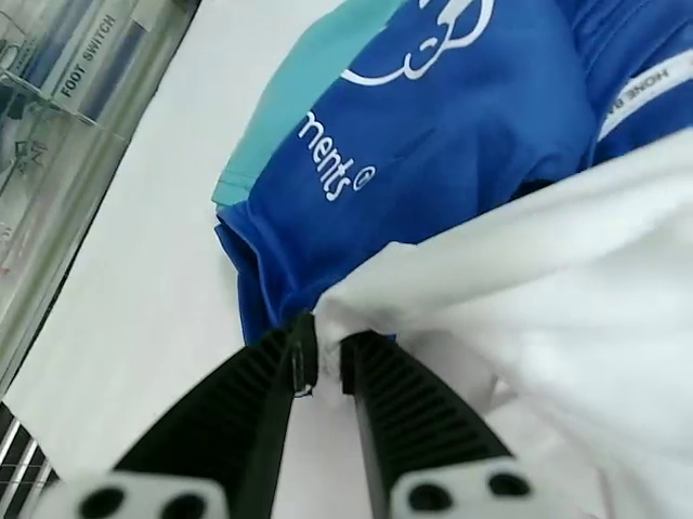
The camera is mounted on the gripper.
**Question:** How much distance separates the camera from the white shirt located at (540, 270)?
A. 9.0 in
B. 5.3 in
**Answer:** B

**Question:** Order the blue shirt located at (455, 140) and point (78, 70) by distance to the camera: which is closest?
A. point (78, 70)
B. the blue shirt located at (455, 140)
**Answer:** B

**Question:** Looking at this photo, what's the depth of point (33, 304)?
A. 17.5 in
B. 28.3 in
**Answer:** A

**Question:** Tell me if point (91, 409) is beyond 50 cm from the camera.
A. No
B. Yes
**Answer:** A

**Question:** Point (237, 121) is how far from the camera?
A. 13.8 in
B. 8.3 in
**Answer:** A

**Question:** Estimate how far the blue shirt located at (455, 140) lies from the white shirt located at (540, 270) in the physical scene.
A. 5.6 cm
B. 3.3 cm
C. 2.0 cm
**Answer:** A

